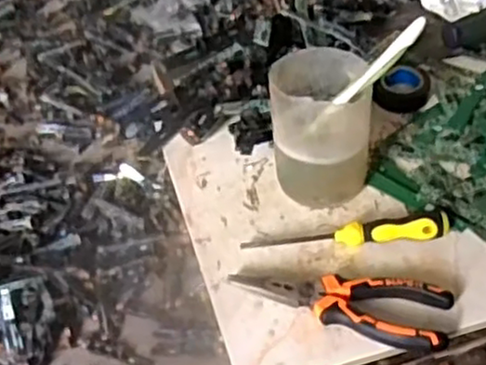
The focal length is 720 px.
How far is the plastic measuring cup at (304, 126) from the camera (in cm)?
57.2
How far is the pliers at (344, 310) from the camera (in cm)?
51.4
